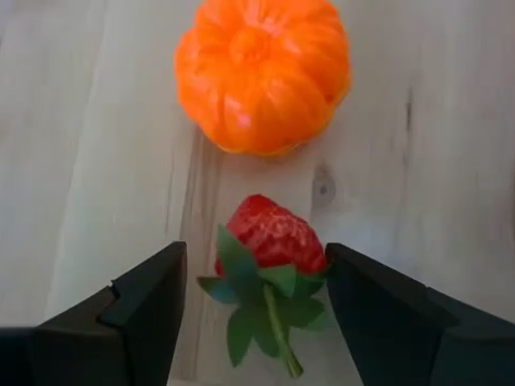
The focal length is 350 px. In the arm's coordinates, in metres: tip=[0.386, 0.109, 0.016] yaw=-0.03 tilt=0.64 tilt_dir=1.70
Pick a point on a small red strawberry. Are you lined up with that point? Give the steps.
Small red strawberry: pixel (274, 236)
Spot straight below the gripper: (257, 257)
Offset right in the picture ≈ 0.006 m
Offset up in the picture ≈ 0.004 m
Picture right, in the arm's axes = (cos(yaw), sin(yaw)) = (cos(-0.03), sin(-0.03)) = (1.000, -0.030)
Picture up, in the arm's axes = (-sin(yaw), cos(yaw)) = (0.030, 1.000)
Move = offset right × picture right + offset up × picture up = 0.006 × (1.000, -0.030) + 0.004 × (0.030, 1.000) = (0.006, 0.004) m
New position = tip + move = (0.386, 0.109) + (0.006, 0.004) = (0.392, 0.113) m
Distance to move = √(0.006² + 0.004²) = 0.007 m
Lined up (within 0.02 m)? 0.007 < 0.02, so yes
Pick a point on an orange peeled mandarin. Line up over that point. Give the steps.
Orange peeled mandarin: pixel (262, 70)
Spot straight below the gripper: (257, 257)
Offset right in the picture ≈ 0.004 m
Offset up in the picture ≈ 0.045 m
Picture right, in the arm's axes = (cos(yaw), sin(yaw)) = (cos(-0.03), sin(-0.03)) = (1.000, -0.030)
Picture up, in the arm's axes = (-sin(yaw), cos(yaw)) = (0.030, 1.000)
Move = offset right × picture right + offset up × picture up = 0.004 × (1.000, -0.030) + 0.045 × (0.030, 1.000) = (0.005, 0.045) m
New position = tip + move = (0.386, 0.109) + (0.005, 0.045) = (0.391, 0.154) m
Distance to move = √(0.005² + 0.045²) = 0.045 m
Already lined up (within 0.02 m)? 0.045 ≥ 0.02, so no
